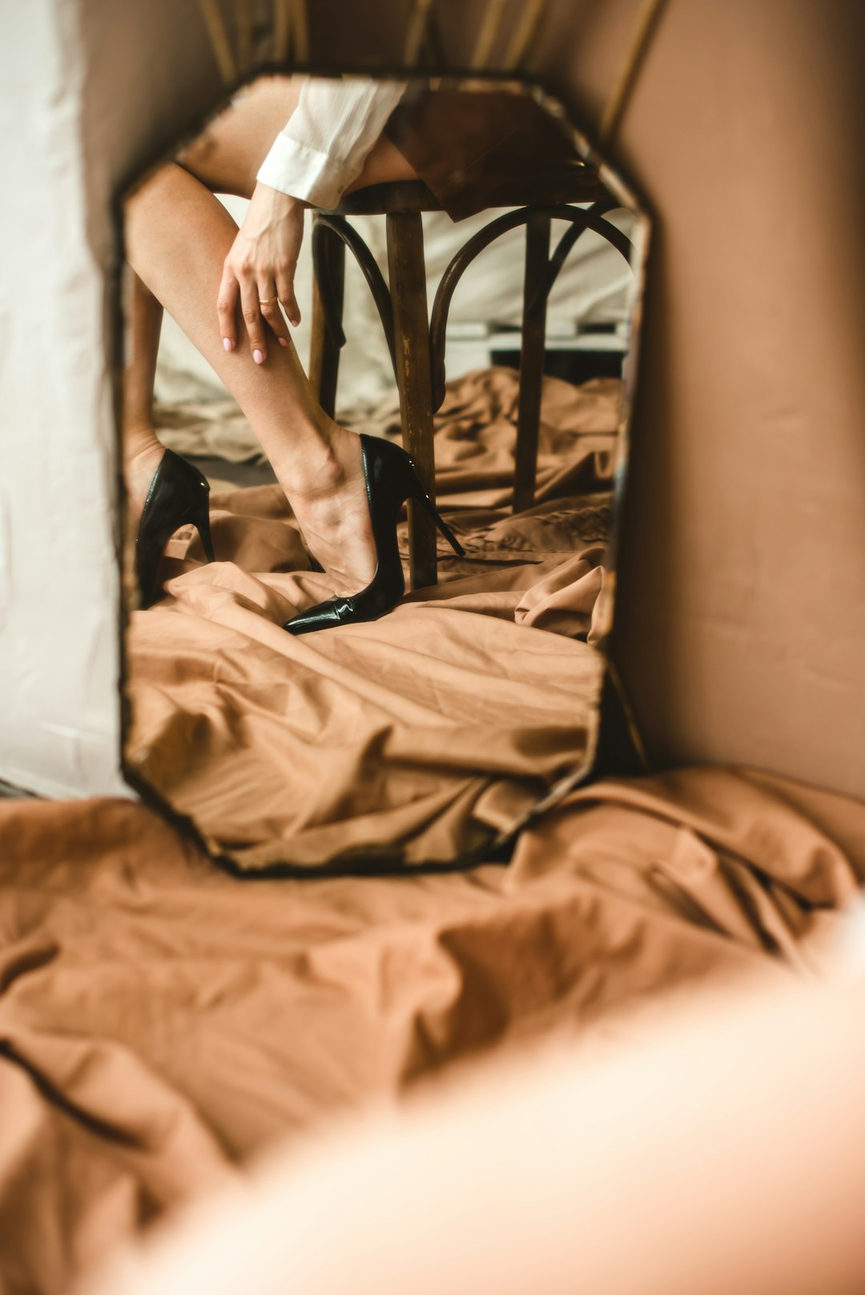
Operator: How far does the mirror near column 331, row 491 extend at its longest? Tell me briefly.
Robot: It's about 51.0 centimeters long.
Operator: Looking at the picture, what's the actual width of the mirror near column 331, row 491? Tell me briefly.
Robot: About 32.1 centimeters.
Operator: What depth does the camera see the mirror near column 331, row 491 at? Tell me briefly.
Robot: I'd say 83.7 centimeters.
